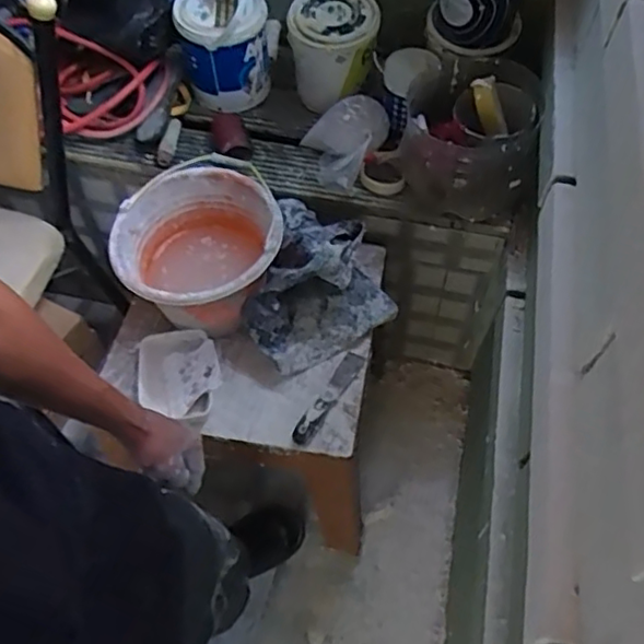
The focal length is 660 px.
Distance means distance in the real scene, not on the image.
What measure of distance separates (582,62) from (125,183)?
2.845 feet

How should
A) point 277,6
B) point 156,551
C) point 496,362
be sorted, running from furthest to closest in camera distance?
point 277,6, point 496,362, point 156,551

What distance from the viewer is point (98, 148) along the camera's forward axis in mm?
1304

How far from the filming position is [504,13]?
1.067m

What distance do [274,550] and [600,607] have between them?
890 millimetres

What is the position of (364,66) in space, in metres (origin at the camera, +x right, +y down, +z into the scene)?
(0.081, -0.486, 1.232)

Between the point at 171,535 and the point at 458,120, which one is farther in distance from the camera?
the point at 458,120

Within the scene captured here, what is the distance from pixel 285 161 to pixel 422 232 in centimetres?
30.2

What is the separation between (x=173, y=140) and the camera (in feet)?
4.266

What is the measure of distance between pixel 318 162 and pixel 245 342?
0.378 meters

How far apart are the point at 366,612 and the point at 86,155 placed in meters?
1.067

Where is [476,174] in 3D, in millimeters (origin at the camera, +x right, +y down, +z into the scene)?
(254, -243, 1072)

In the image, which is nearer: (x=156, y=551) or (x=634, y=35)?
(x=156, y=551)

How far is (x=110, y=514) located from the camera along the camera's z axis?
0.482 metres

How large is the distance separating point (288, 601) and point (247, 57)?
3.532 feet

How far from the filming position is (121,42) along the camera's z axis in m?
1.267

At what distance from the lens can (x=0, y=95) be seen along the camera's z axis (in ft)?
3.557

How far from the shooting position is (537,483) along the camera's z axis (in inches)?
28.02

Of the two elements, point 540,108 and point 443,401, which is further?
point 443,401

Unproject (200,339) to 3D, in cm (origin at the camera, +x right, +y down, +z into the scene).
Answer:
(-20.4, 2.8, 113.1)

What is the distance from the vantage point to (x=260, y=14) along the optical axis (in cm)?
122.3

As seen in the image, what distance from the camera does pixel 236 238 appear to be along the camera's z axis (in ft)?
3.946

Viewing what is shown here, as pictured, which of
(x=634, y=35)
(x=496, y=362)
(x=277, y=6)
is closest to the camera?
(x=634, y=35)
